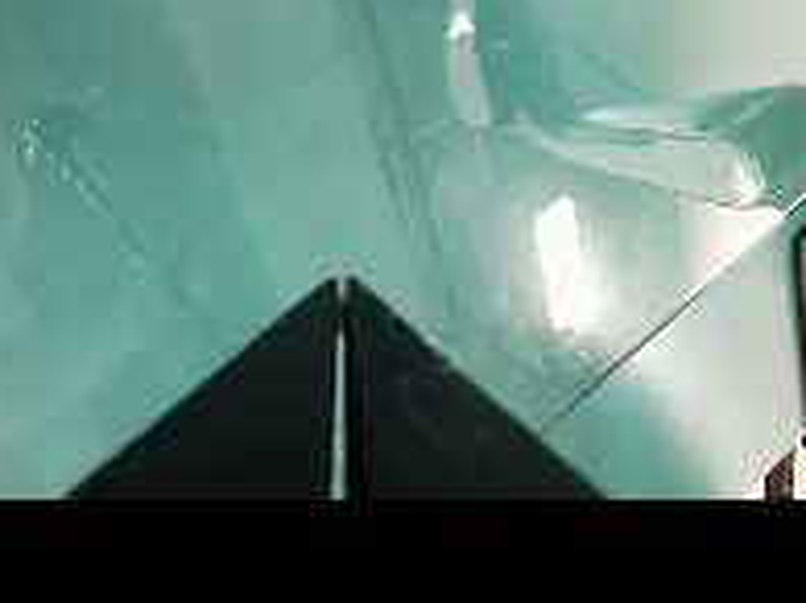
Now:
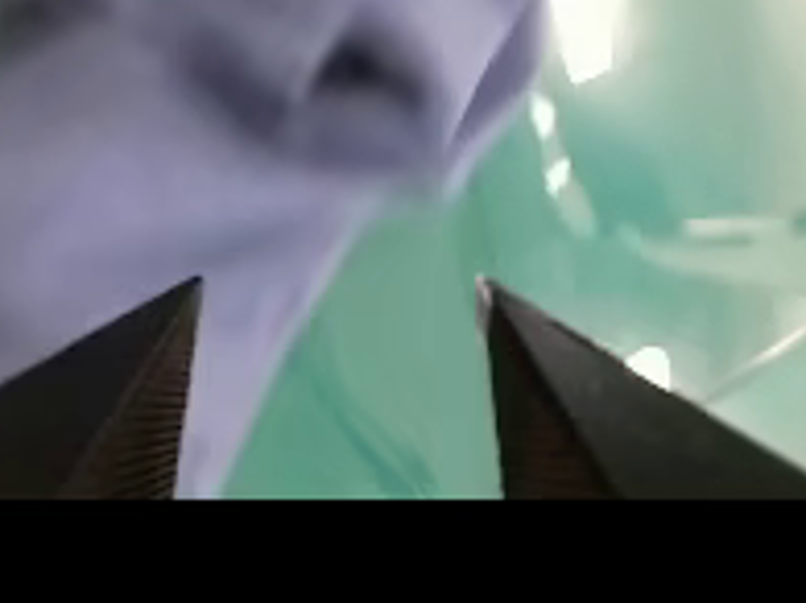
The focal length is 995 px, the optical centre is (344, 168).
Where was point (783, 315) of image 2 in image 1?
[685, 257]
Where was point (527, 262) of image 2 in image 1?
[396, 246]
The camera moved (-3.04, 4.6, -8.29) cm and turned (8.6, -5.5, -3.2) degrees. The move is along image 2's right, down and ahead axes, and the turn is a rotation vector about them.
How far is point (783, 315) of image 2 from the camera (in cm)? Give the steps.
Same point in image 1: (685, 257)
Lens distortion: small
Corrected for the turn = (685, 257) rotated by (-8.6, 5.5, 3.2) degrees = (797, 441)
Shift in y = 441 - 315 = 126 px
Pixels from centre = 441 - 168 = 273 px
Depth = (focal length * move down - pixels from centre * move ahead) / shift = (995 * 4.6 - 273 * (-8.29)) / 126 = (4577 - (-2263.17)) / 126 = 6840.17 / 126 = 54.3 cm
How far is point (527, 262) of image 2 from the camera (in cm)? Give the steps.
Same point in image 1: (396, 246)
Lens distortion: small
Corrected for the turn = (396, 246) rotated by (-8.6, 5.5, 3.2) degrees = (486, 406)
Shift in y = 406 - 262 = 144 px
Pixels from centre = 406 - 168 = 238 px
Depth = (focal length * move down - pixels from centre * move ahead) / shift = (995 * 4.6 - 238 * (-8.29)) / 144 = (4577 - (-1973.02)) / 144 = 6550.02 / 144 = 45.5 cm
